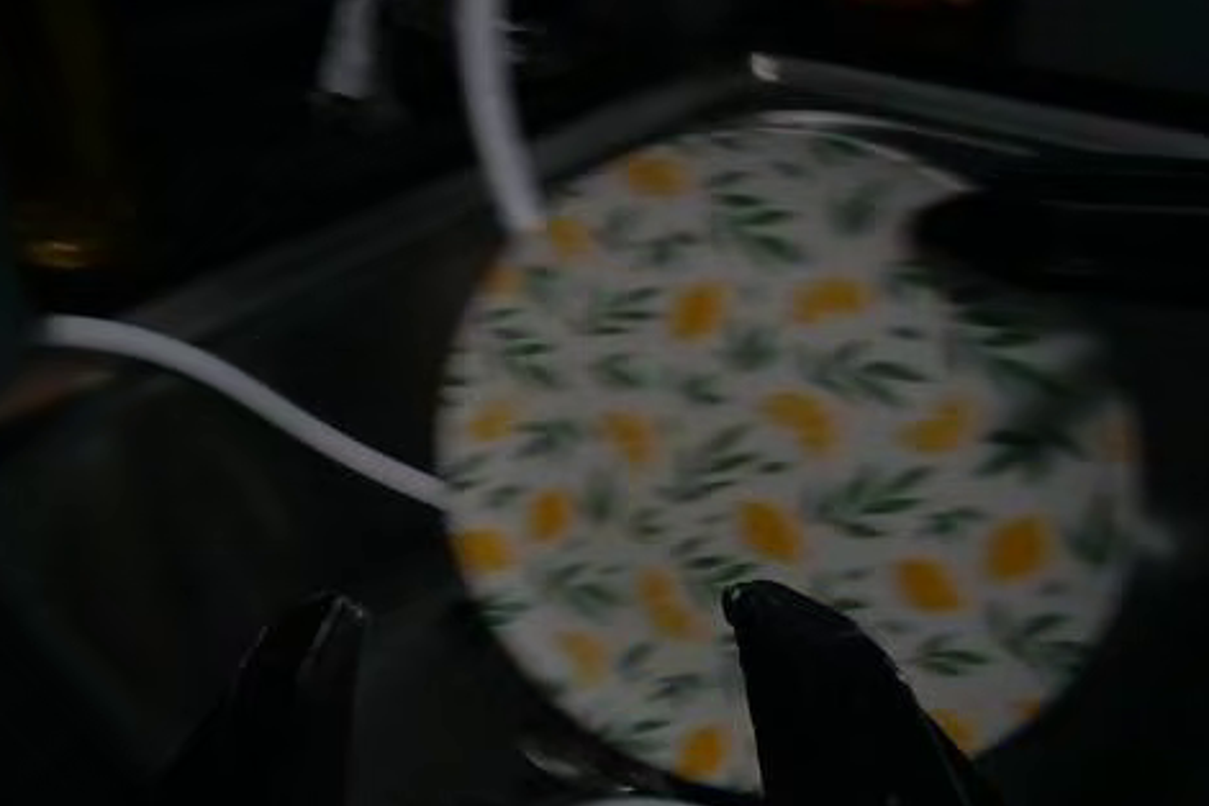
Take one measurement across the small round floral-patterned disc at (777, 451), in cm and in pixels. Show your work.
Actual size ≈ 17.8 cm
Opposite edges: (451, 505), (1117, 395)
Size in pixels = √((1117 − 451)² + (505 − 395)²) = 675 px
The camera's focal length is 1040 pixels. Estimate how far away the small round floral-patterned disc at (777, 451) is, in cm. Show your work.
Distance from the camera = focal length × actual size ÷ size in pixels = 1040 × 17.8 ÷ 675 = 27.4 cm
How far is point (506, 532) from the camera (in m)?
0.31
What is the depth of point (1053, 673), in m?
0.26
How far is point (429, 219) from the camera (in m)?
0.47
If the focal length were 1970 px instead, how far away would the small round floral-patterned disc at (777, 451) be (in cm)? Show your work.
Distance from the camera = focal length × actual size ÷ size in pixels = 1970 × 17.8 ÷ 675 = 51.9 cm
